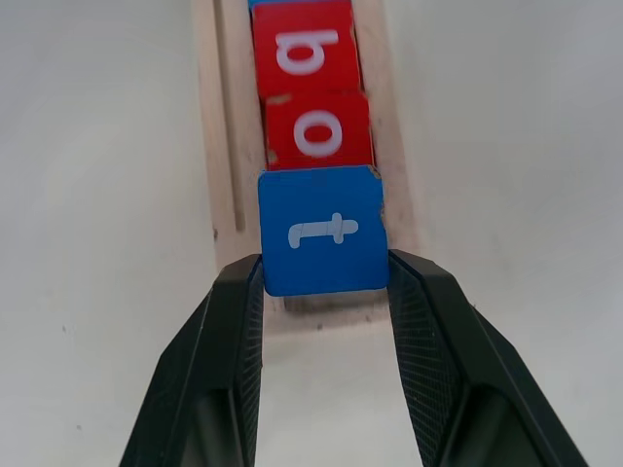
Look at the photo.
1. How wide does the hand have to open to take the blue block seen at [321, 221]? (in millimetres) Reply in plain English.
The blue block seen at [321, 221] is approximately 30 millimeters in width.
